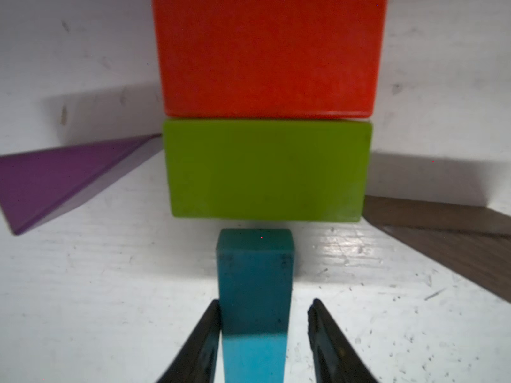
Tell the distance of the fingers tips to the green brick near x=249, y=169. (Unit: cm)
I'd put it at 6.3 centimetres.
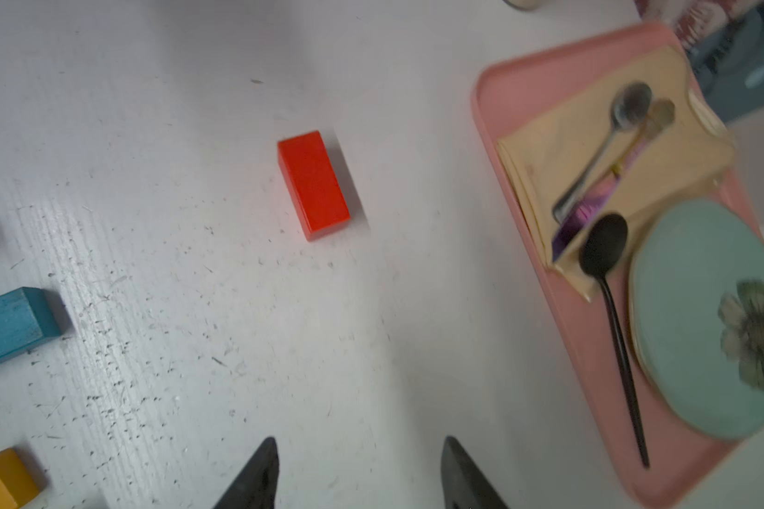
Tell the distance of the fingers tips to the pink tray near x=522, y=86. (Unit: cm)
I'd put it at 31.8 centimetres.
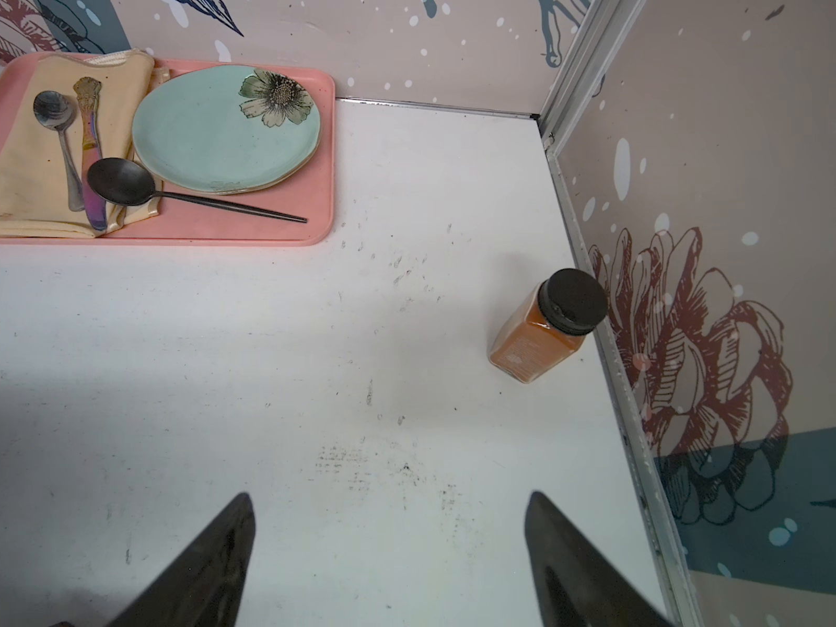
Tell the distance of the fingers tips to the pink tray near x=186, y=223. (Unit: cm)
I'd put it at 35.7 centimetres.
